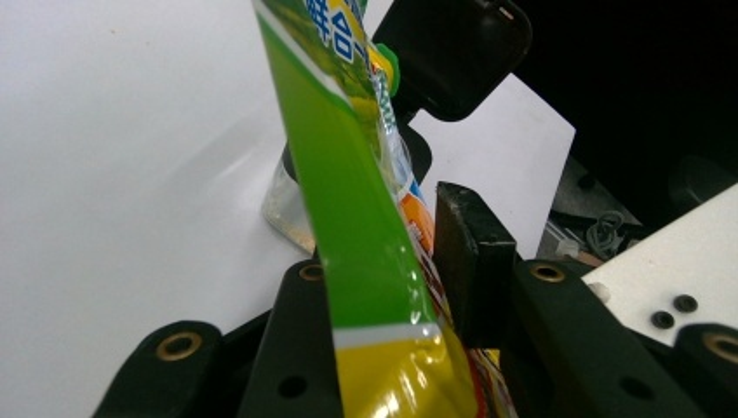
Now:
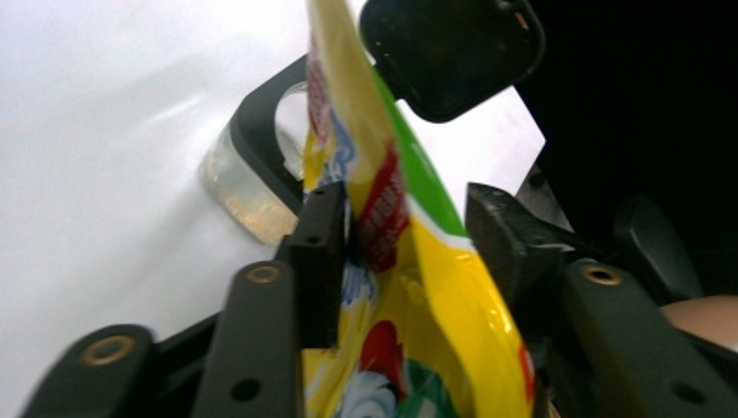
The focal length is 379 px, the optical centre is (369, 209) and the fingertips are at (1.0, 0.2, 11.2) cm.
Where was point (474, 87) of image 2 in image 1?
[481, 81]
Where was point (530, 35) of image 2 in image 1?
[516, 23]
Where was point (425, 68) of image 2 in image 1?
[434, 76]
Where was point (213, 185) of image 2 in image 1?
[276, 221]
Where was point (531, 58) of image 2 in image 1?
[523, 41]
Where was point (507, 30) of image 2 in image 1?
[495, 24]
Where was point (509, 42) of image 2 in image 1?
[499, 33]
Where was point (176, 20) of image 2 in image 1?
[222, 95]
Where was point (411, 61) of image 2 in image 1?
[420, 74]
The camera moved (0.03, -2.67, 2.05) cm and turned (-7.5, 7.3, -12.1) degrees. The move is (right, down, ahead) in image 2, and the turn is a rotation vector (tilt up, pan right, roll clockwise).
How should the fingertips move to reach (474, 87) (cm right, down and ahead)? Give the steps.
Match in image 1: (481, 81)
Lens distortion: small
Corrected for the turn = (481, 81) rotated by (7.5, -7.3, 12.1) degrees = (464, 51)
Parallax in y = 51 - 87 = -36 px
Pixels from centre = 51 - 209 = -158 px
Depth = (focal length * move down - pixels from centre * move ahead) / parallax = (379 * (-2.67) - (-158) * 2.05) / (-36) = (-1011.93 - (-323.9)) / (-36) = -688.03 / (-36) = 19.1 cm
Right of the camera = (x - centre x) * depth / focal length = (474 - 369) * 19.1 / 379 = 5.3 cm
Down from the camera = (y - centre y) * depth / focal length = (87 - 209) * 19.1 / 379 = -6.1 cm
Offset = (right, down, depth) - fingertips = (5.3, -6.1, 19.1) - (1.0, 0.2, 11.2) = (4.3, -6.3, 7.9) cm
Would closing now pinch that exact spot? no
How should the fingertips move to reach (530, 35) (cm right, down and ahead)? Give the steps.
Match in image 1: (516, 23)
Lens distortion: small
Corrected for the turn = (516, 23) rotated by (7.5, -7.3, 12.1) degrees = (512, 0)
Parallax in y = 0 - 35 = -35 px
Pixels from centre = 0 - 209 = -209 px
Depth = (focal length * move down - pixels from centre * move ahead) / parallax = (379 * (-2.67) - (-209) * 2.05) / (-35) = (-1011.93 - (-428.45)) / (-35) = -583.48 / (-35) = 16.7 cm
Right of the camera = (x - centre x) * depth / focal length = (530 - 369) * 16.7 / 379 = 7.1 cm
Down from the camera = (y - centre y) * depth / focal length = (35 - 209) * 16.7 / 379 = -7.7 cm
Offset = (right, down, depth) - fingertips = (7.1, -7.7, 16.7) - (1.0, 0.2, 11.2) = (6.1, -7.9, 5.5) cm
Would closing now pinch that exact spot? no
